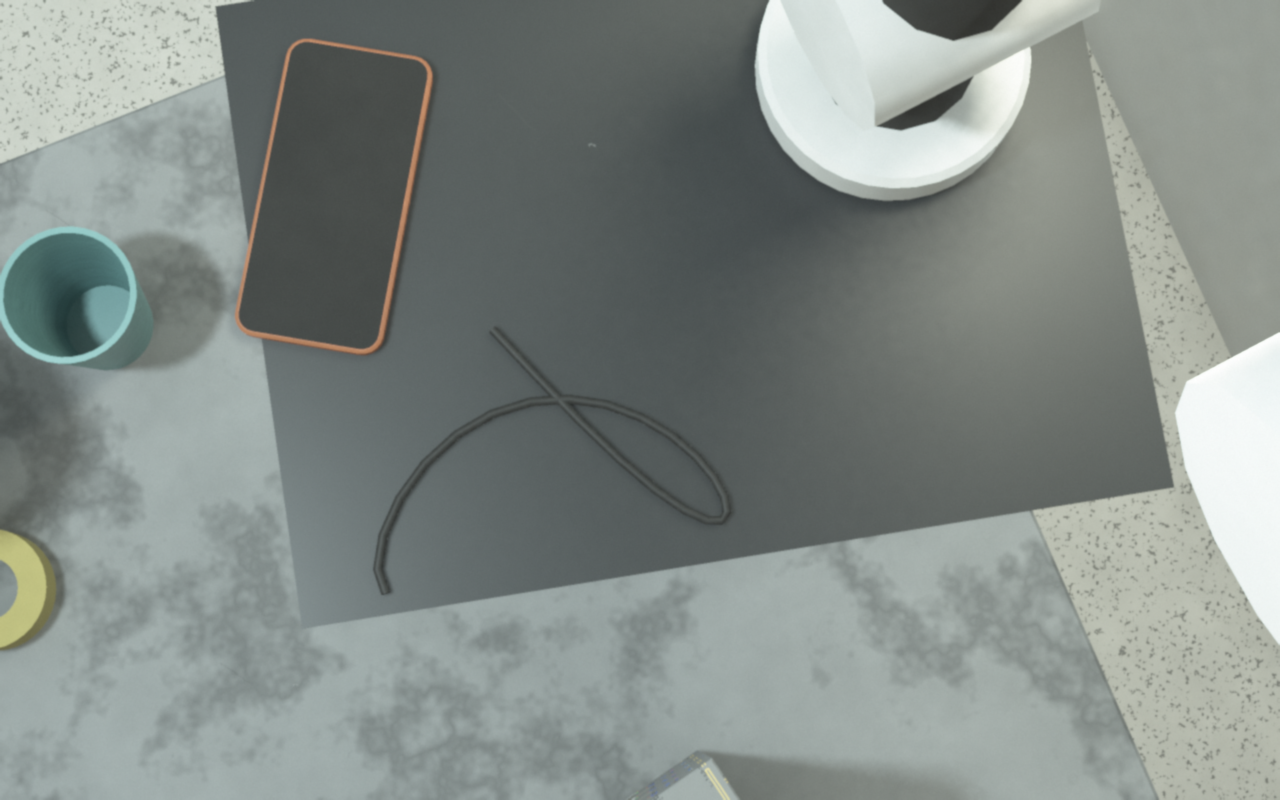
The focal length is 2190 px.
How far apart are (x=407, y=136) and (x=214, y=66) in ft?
2.50

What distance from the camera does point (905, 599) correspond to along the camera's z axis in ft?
3.62

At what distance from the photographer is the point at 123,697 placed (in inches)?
43.05

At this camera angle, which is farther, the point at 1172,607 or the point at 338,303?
the point at 1172,607

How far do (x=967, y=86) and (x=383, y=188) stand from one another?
0.981 feet

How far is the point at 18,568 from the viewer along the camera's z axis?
42.65 inches

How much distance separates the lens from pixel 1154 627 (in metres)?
1.77

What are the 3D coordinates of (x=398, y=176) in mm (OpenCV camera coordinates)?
(-124, -114, 1123)

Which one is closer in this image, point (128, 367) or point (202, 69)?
point (128, 367)

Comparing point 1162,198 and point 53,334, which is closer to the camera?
point 53,334

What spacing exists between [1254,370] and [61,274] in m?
0.70

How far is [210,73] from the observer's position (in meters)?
1.84

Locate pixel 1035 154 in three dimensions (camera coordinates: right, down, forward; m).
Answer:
(0.204, -0.127, 1.135)

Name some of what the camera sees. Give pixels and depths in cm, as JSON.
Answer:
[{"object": "phone", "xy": [334, 197], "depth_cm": 112.1}]

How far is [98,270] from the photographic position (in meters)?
1.10

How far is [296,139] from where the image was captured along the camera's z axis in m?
1.12

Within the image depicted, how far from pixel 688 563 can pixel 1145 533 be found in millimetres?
784

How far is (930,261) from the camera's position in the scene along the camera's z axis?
3.695 feet
